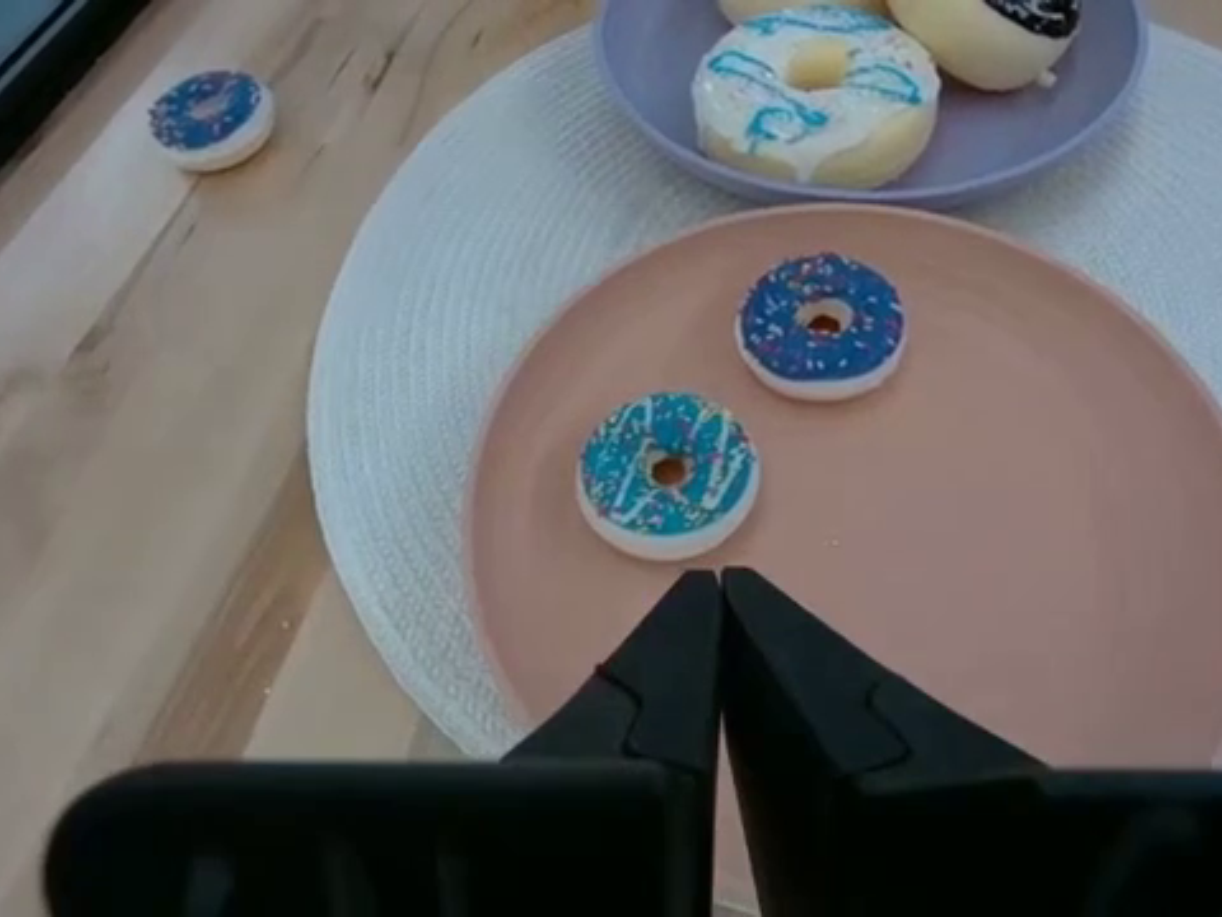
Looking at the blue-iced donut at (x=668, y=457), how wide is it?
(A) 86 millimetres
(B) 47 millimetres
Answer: (B) 47 millimetres
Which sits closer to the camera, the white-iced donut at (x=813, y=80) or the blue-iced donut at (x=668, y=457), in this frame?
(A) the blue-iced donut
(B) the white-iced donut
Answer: (A) the blue-iced donut
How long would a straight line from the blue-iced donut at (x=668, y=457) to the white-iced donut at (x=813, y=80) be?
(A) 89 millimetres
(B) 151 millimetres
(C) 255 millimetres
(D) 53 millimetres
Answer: (B) 151 millimetres
